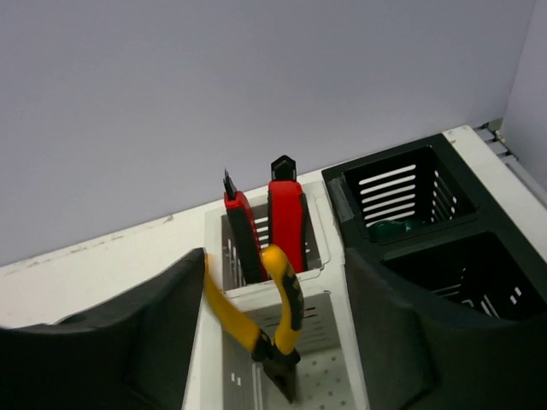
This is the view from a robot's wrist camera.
Could you estimate how far the black bin at (x=388, y=162) is from the camera (centimetres)? Roughly 27.9 centimeters from the viewpoint.
How far into the scene is the spot at (x=517, y=117), counting from the camera (centimetres)? About 42.4 centimeters from the camera.
Find the distance between the spot at (x=126, y=61) and the camera. (Unit: centimetres) 34.4 centimeters from the camera.
The spot at (x=191, y=353): more than 8 centimeters from the lens or not? Write 1 for yes and 0 for no. 1
I'd like the distance from the camera to the spot at (x=10, y=220). (Unit: centimetres) 47.3 centimeters from the camera.
Tell me the distance between the camera and the spot at (x=117, y=28). (Unit: centimetres) Looks like 32.1 centimeters.
i need the depth for the spot at (x=357, y=278)
(Unit: centimetres) It's roughly 12.7 centimeters from the lens.
how far apart the black bin at (x=388, y=162) and the spot at (x=126, y=61)
(Unit: centimetres) 28.0 centimeters or so.
